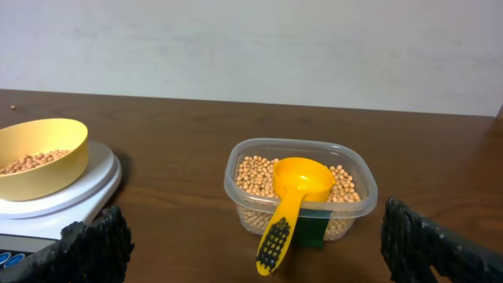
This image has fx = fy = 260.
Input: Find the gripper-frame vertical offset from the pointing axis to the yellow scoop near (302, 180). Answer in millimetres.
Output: 90 mm down
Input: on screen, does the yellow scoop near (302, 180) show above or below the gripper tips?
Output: above
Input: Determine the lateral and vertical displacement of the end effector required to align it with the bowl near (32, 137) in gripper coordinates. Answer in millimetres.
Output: 282 mm left; 62 mm down
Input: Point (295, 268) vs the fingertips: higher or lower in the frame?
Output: lower
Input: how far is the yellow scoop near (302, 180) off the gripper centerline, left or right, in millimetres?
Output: 60 mm right
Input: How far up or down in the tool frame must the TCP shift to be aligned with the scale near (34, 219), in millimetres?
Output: 119 mm down
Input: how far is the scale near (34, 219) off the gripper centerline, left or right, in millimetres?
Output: 231 mm left
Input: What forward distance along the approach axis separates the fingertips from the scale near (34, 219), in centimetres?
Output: about 13.7 cm
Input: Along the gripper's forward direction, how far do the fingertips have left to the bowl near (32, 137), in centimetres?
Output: about 22.5 cm
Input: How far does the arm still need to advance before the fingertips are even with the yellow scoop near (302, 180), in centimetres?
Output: about 17.3 cm
